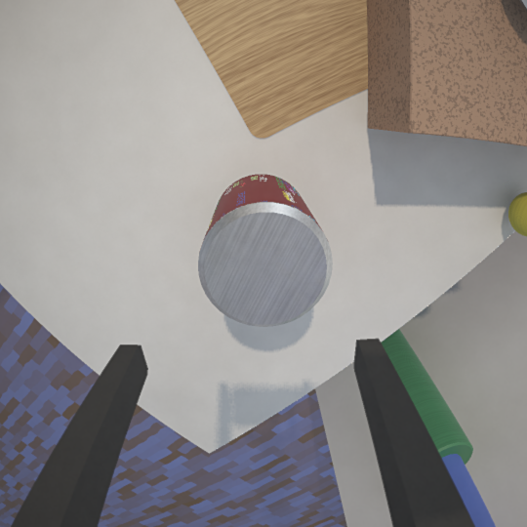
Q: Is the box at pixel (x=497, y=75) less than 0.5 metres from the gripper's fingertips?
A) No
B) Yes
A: B) Yes
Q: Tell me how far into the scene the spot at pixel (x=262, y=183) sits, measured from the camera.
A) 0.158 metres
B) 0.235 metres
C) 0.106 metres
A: B) 0.235 metres
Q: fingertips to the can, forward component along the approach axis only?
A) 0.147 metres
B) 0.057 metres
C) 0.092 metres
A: C) 0.092 metres
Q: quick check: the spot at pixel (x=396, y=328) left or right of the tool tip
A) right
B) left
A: A) right
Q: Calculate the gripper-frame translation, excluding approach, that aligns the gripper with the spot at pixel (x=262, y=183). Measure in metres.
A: Right 0.001 metres, up 0.016 metres
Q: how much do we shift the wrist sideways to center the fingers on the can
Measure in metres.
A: Right 0.003 metres
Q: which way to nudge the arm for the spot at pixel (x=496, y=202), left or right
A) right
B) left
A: A) right
